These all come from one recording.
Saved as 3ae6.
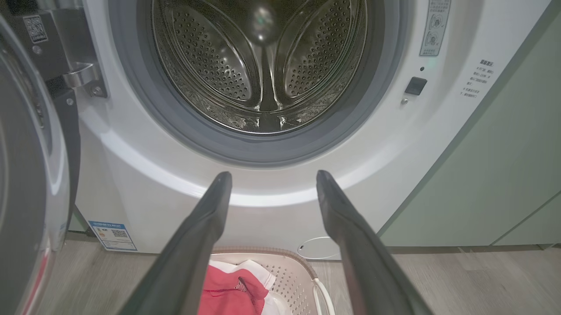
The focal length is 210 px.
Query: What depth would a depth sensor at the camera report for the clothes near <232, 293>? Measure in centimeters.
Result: 41.5 centimeters
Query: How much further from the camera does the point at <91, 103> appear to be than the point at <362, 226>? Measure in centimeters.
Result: 20.5 centimeters
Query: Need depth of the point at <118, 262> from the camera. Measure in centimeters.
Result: 50.4 centimeters
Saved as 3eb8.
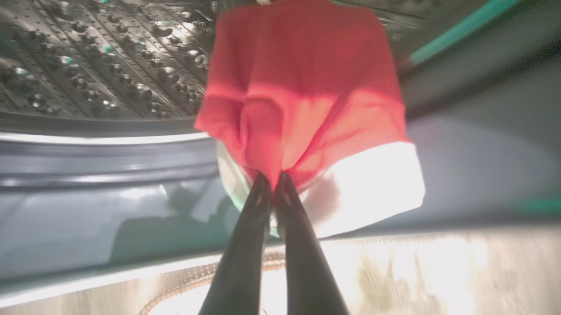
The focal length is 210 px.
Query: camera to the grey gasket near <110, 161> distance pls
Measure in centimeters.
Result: 14.0 centimeters
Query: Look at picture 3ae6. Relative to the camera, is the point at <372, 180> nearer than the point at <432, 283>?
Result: Yes
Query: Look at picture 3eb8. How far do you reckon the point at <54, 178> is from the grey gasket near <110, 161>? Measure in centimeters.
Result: 3.4 centimeters
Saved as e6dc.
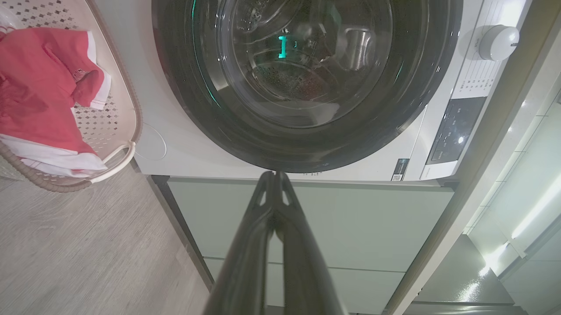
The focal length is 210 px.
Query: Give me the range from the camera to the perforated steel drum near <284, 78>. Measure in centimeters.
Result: 45.3 centimeters
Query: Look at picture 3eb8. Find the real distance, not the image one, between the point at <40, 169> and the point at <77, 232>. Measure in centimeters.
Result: 4.8 centimeters
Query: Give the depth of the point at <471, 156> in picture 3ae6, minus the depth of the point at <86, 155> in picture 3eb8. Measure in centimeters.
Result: 23.6 centimeters
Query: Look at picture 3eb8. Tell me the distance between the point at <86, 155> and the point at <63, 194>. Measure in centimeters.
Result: 2.8 centimeters
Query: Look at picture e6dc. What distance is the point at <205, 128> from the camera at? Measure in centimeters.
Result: 45.2 centimeters
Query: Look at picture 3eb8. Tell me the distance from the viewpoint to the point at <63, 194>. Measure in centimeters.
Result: 12.9 centimeters
